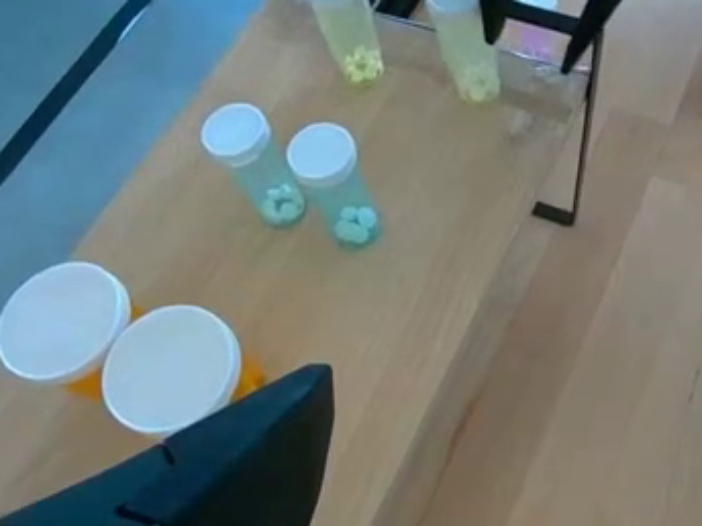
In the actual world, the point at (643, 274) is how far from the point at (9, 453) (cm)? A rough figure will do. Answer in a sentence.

The actual distance between the point at (643, 274) and the point at (9, 453) is close to 37 centimeters.

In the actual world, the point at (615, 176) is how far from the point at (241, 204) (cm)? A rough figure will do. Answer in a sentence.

The actual distance between the point at (615, 176) and the point at (241, 204) is close to 28 centimeters.

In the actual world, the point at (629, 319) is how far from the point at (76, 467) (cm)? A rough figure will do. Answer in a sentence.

The actual distance between the point at (629, 319) and the point at (76, 467) is close to 32 centimeters.

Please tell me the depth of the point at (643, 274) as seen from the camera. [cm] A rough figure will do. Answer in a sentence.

Seen from the camera, the point at (643, 274) lies at a depth of 42 centimeters.

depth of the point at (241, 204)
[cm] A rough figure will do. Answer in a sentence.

Along the camera's viewing axis, the point at (241, 204) is 34 centimeters out.

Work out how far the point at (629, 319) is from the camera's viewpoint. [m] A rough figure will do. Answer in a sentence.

From the lens, the point at (629, 319) is about 0.41 meters away.

